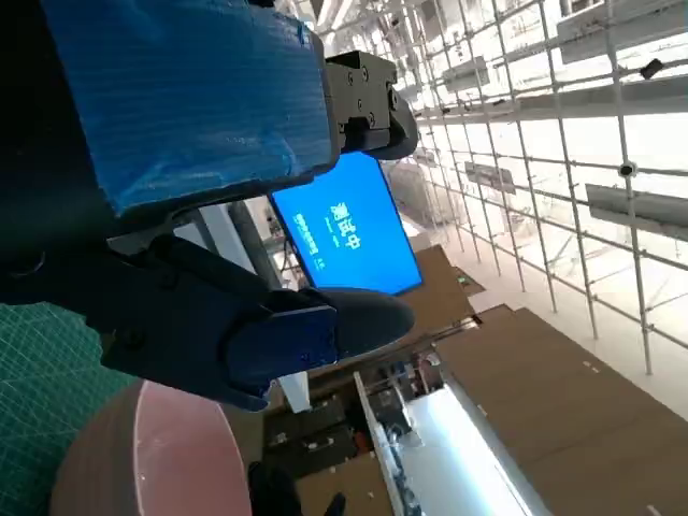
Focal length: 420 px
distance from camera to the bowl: 0.3 meters
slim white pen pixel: no slim white pen in this image
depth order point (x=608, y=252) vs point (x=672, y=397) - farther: point (x=608, y=252)
